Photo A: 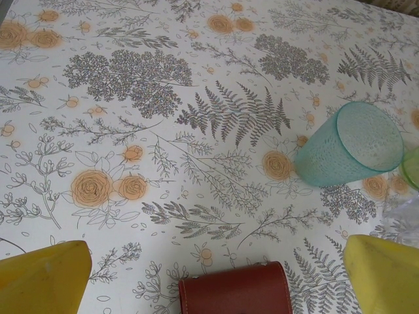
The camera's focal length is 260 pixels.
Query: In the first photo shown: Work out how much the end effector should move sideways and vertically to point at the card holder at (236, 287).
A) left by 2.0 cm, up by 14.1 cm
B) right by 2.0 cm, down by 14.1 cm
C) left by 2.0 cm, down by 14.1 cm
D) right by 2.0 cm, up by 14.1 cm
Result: B)
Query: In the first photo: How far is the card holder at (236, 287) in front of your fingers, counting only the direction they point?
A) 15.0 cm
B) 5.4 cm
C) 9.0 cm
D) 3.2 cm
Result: C)
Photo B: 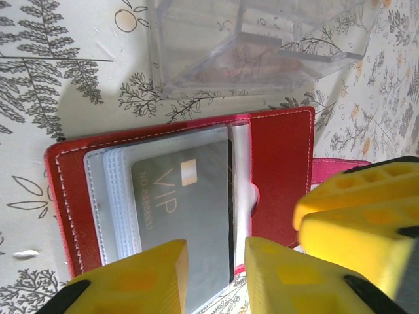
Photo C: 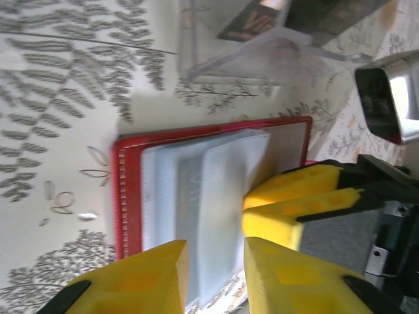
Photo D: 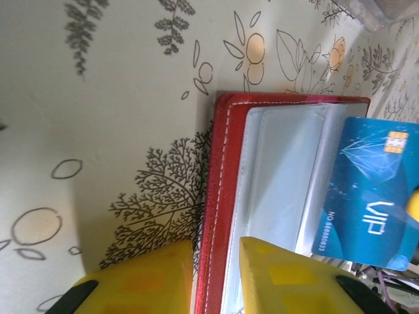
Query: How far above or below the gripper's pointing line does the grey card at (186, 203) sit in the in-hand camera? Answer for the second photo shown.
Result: Up by 0.3 cm
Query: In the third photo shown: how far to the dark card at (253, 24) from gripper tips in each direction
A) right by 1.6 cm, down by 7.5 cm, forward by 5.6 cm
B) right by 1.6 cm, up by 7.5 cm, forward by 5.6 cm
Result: B)
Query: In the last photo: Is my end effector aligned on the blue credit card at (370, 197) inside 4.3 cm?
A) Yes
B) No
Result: B)
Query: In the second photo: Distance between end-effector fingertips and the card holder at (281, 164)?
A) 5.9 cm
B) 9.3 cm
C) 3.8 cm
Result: B)
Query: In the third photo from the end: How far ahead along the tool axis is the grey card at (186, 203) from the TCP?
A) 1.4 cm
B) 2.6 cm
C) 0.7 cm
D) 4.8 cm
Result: B)
